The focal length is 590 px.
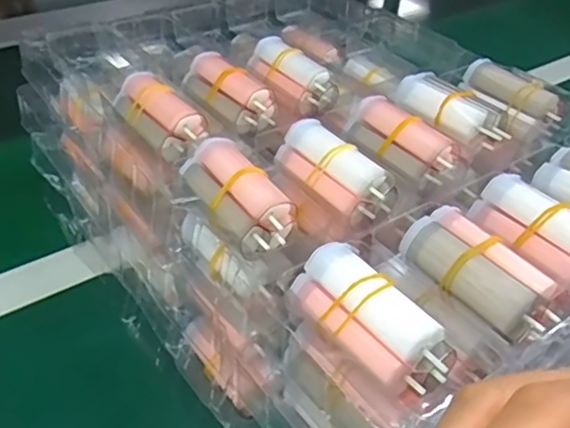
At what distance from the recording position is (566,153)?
318 mm

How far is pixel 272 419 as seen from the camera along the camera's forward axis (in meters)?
0.287

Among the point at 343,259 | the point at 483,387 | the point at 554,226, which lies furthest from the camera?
the point at 554,226

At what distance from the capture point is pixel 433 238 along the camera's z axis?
267 millimetres

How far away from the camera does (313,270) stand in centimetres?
25.0

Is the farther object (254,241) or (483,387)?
(254,241)

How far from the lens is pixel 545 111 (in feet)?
1.236

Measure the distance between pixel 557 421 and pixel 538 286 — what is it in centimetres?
12.2

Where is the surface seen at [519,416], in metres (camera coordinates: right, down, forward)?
(0.054, 0.047, 0.138)

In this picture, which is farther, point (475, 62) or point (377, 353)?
point (475, 62)

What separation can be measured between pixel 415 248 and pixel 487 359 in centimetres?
5.9

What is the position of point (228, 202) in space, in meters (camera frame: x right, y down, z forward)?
(-0.027, -0.006, 0.284)

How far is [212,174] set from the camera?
11.76 inches

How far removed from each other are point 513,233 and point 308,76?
0.171 metres

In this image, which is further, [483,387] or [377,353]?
[377,353]

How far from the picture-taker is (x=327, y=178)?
0.311 meters

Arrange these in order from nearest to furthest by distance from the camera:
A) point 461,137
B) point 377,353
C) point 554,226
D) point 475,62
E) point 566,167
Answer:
point 377,353
point 554,226
point 566,167
point 461,137
point 475,62

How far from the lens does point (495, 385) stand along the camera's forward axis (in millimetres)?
160

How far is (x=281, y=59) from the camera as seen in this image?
1.319ft

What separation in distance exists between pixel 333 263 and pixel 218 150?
0.094 metres

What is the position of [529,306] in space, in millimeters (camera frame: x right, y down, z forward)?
(98, 37, 240)

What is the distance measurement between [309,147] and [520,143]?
0.154 metres

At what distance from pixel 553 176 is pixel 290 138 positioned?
14.1 centimetres
